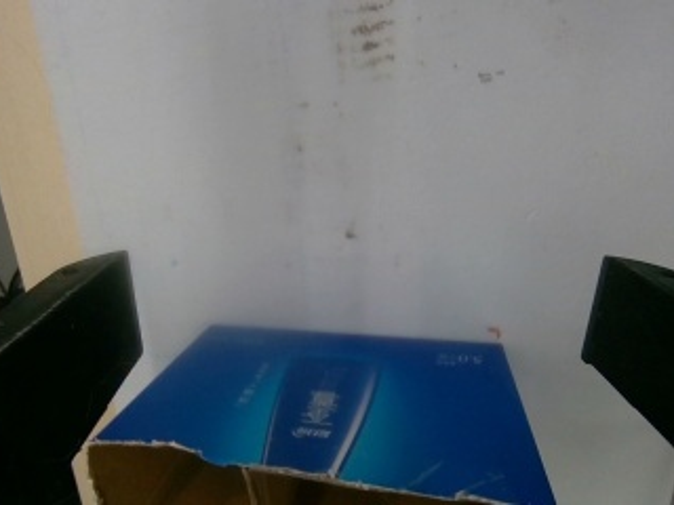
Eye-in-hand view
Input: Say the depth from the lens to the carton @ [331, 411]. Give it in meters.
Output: about 0.282m
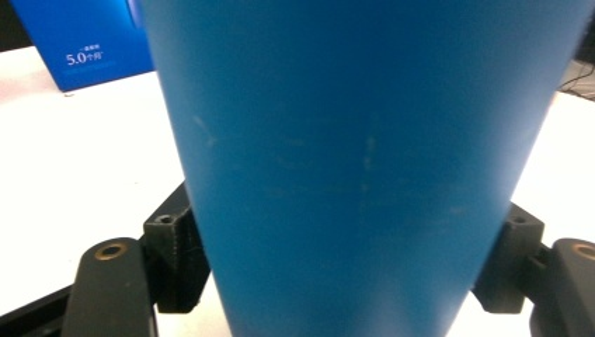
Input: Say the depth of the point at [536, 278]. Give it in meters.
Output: about 0.068m
